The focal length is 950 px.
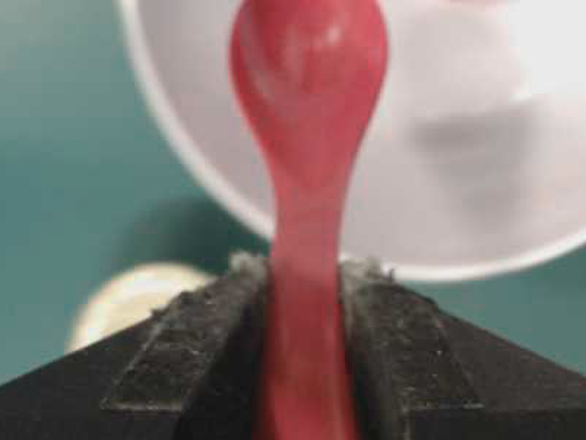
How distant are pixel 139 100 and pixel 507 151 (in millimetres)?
126

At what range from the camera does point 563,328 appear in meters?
0.284

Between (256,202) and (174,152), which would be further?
(174,152)

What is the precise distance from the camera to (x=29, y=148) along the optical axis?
1.089 feet

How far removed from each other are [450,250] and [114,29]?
150 mm

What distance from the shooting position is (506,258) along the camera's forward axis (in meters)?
0.221

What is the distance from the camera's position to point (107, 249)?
1.064 feet

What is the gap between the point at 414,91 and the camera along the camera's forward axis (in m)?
0.279

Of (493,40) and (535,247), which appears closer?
(535,247)

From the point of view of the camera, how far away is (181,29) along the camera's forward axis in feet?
0.842

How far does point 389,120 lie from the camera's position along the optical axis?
278mm

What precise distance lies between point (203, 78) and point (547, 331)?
0.127m

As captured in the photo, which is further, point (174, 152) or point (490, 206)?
point (174, 152)

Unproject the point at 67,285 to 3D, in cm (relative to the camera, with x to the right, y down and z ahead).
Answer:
(-7.8, 2.3, 32.9)

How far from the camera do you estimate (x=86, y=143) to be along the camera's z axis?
0.326 metres

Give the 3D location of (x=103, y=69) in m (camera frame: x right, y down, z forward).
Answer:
(-0.064, -0.051, 0.323)

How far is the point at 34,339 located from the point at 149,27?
0.136 m

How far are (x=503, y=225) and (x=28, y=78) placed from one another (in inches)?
7.07

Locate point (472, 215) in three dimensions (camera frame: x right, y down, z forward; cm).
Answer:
(4.7, -0.1, 24.5)

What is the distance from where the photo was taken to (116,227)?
0.323 metres

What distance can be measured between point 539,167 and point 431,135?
3.6cm
